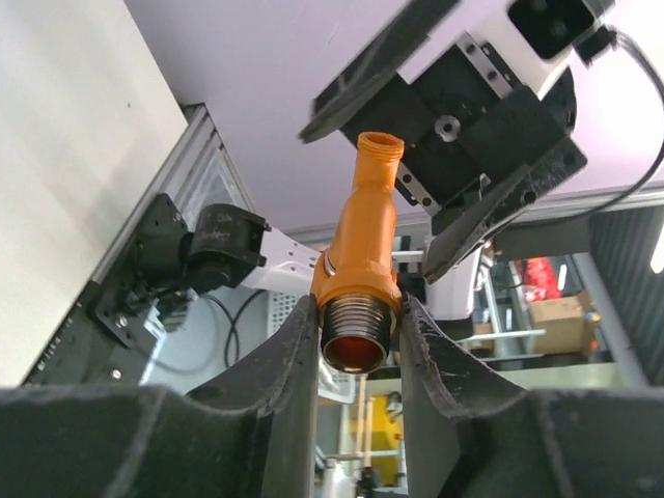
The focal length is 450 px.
Taking point (546, 212) as the reference, point (623, 321) is farther away by 312.3 centimeters.
Taking point (140, 174) as the reference, point (658, 192) is farther away by 17.1 centimeters.
The distance between the camera and point (17, 83) comes out to 41.8 centimeters.
The camera sees point (535, 275) at a depth of 422.7 centimeters.
The camera is separated from point (644, 194) by 75.1 centimeters.
The real-world distance between point (623, 321) and point (644, 194) is approximately 391.2 centimeters.
